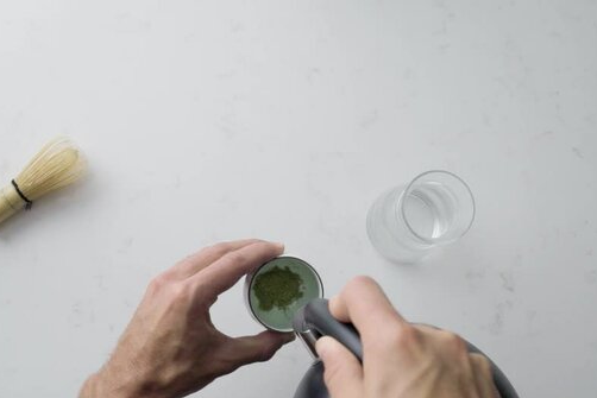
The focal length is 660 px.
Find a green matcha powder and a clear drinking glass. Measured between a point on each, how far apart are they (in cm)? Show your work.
Green matcha powder: pixel (277, 288), depth ~ 54.6 cm
Clear drinking glass: pixel (420, 216), depth ~ 63.2 cm
Difference in the image plane ~ 14.9 cm
Depth difference = 63.2 - 54.6 = 8.6 cm
Total distance = sqrt(difference in the image plane**2 + depth difference**2) = sqrt(14.9**2 + 8.6**2) = 17.2 cm
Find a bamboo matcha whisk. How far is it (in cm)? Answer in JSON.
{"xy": [33, 182], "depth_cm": 61.3}
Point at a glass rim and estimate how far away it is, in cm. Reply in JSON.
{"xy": [410, 187], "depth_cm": 60.3}
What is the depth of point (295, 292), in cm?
54.6
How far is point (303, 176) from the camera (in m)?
0.637
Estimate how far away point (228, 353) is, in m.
0.516
